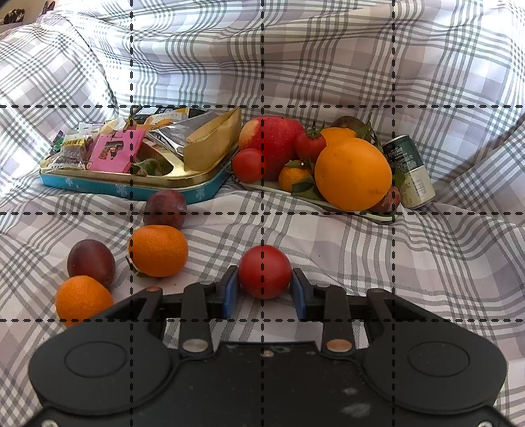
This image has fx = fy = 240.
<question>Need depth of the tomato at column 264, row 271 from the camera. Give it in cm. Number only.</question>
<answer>12.7</answer>
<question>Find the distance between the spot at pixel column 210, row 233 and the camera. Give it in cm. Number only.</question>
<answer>19.8</answer>
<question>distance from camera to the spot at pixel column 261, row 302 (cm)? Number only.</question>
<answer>14.4</answer>
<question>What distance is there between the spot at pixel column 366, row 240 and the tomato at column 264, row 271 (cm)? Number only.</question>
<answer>11.5</answer>
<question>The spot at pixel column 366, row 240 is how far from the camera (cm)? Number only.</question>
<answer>20.2</answer>
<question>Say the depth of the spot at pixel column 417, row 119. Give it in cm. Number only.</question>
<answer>27.2</answer>
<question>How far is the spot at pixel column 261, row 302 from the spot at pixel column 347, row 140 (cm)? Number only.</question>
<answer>15.6</answer>
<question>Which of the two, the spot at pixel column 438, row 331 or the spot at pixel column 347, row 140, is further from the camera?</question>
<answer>spot at pixel column 347, row 140</answer>
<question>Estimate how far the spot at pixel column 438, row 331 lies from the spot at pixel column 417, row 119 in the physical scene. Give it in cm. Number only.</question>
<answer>31.5</answer>
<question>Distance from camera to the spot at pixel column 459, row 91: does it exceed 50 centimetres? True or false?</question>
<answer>false</answer>
